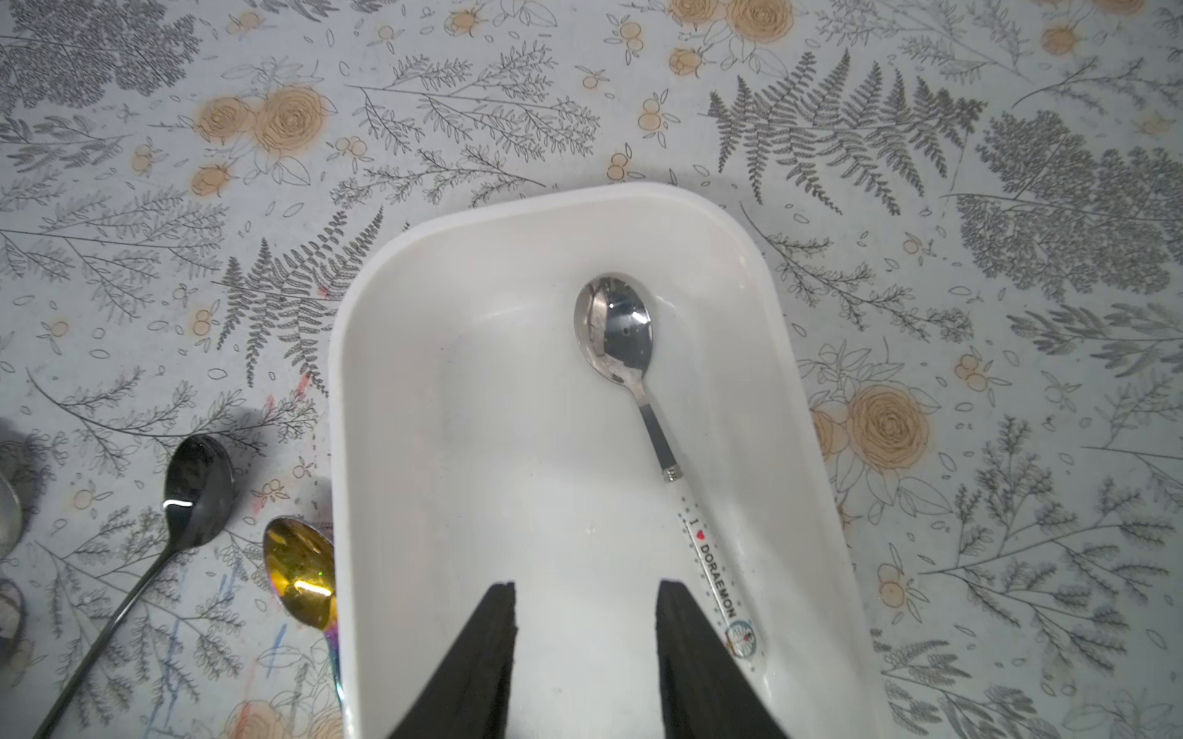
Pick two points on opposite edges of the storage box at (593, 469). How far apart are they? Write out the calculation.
Real size: about 16.2 cm
Endpoints: (332, 483), (821, 457)
Apparent size = sqrt((821 - 332)^2 + (483 - 457)^2) = 490 px
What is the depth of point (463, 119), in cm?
24.1
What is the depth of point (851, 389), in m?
0.21
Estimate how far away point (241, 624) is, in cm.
19.3
